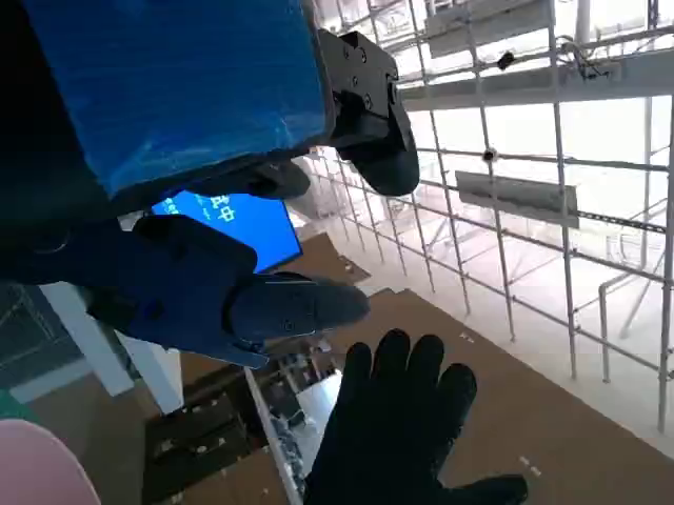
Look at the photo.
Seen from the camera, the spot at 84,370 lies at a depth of 115.0 centimeters.
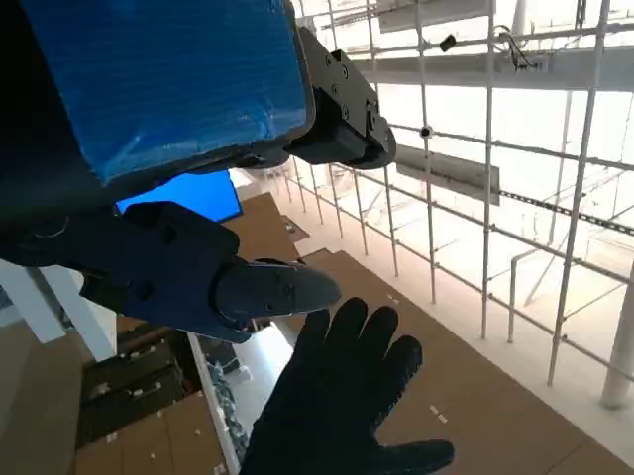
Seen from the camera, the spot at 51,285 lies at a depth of 86.7 centimeters.
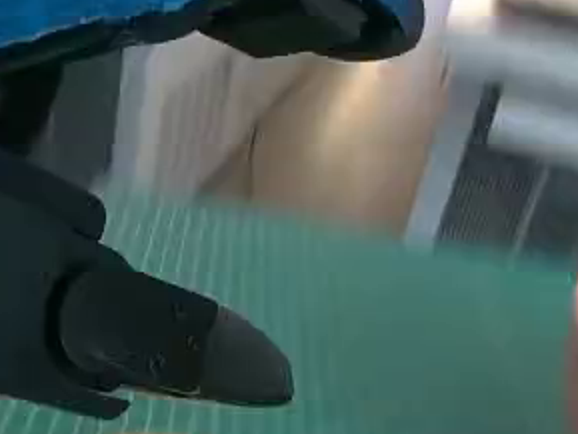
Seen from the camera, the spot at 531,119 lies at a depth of 97.5 centimeters.
